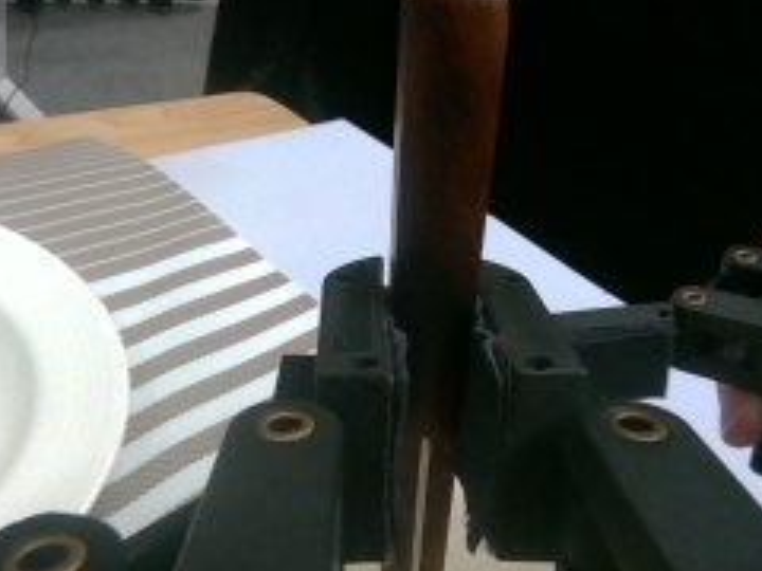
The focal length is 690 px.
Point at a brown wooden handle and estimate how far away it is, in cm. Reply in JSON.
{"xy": [455, 1], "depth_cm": 7.2}
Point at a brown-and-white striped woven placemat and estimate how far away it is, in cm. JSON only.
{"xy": [207, 312], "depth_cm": 34.0}
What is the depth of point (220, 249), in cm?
38.3
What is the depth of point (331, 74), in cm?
129.9
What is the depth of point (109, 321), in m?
0.267
